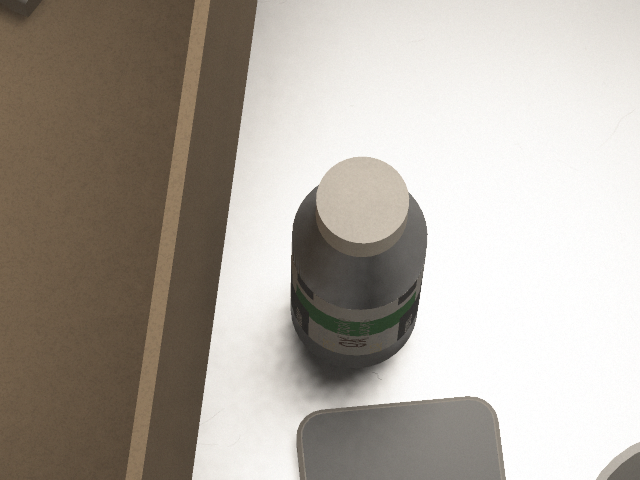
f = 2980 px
(1) what is distance of the bottle @ x=357, y=264 to the camera
Report lengths in inches. Tell me briefly.
Solution: Depth: 38.3 inches.
(2) From where this photo was taken, how far away is the spot at pixel x=327, y=117? Report lengths in inches. Tell me briefly.
Solution: Roughly 42.8 inches from the viewpoint.
(3) Does the spot at pixel x=3, y=210 lie beyond 28 inches of the camera? Write 1 for yes and 0 for no.
Solution: 1
(4) From where this photo was taken, how far away is the spot at pixel x=620, y=226? Report lengths in inches. Tell me briefly.
Solution: Approximately 42.3 inches.
